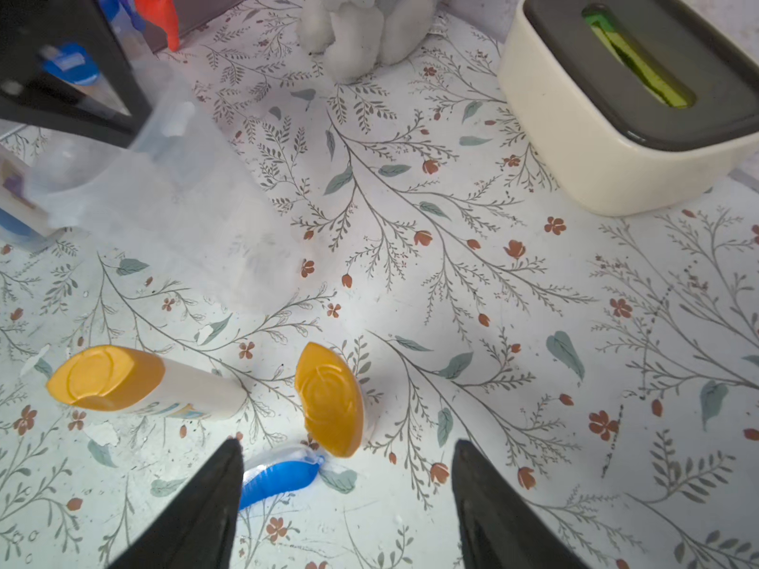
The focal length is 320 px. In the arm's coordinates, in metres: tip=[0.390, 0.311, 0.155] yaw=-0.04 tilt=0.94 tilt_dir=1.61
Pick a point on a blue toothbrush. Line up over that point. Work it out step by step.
Blue toothbrush: at (279, 475)
Going straight down, the gripper lands at: (370, 457)
Error right in the image ≈ -0.059 m
Error up in the image ≈ -0.010 m
Image right, in the arm's axes = (cos(yaw), sin(yaw)) = (cos(-0.04), sin(-0.04)) = (0.999, -0.040)
Image up, in the arm's axes = (-sin(yaw), cos(yaw)) = (0.040, 0.999)
Move = error right · image right + error up · image up = -0.059 · (0.999, -0.040) + (-0.010) · (0.040, 0.999) = (-0.059, -0.008) m
Target = tip + move = (0.390, 0.311) + (-0.059, -0.008) = (0.331, 0.303) m
Distance to move = √((-0.059)² + (-0.008)²) = 0.060 m
Lined up already (within 0.02 m)? 0.060 ≥ 0.02, so no
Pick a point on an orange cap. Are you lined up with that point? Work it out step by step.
Orange cap: at (330, 399)
Going straight down, the gripper lands at: (370, 457)
Error right in the image ≈ -0.010 m
Error up in the image ≈ 0.019 m
Image right, in the arm's axes = (cos(yaw), sin(yaw)) = (cos(-0.04), sin(-0.04)) = (0.999, -0.040)
Image up, in the arm's axes = (-sin(yaw), cos(yaw)) = (0.040, 0.999)
Move = error right · image right + error up · image up = -0.010 · (0.999, -0.040) + 0.019 · (0.040, 0.999) = (-0.009, 0.019) m
Target = tip + move = (0.390, 0.311) + (-0.009, 0.019) = (0.381, 0.330) m
Distance to move = √((-0.009)² + 0.019²) = 0.021 m
Lined up (within 0.02 m)? 0.021 ≥ 0.02, so no
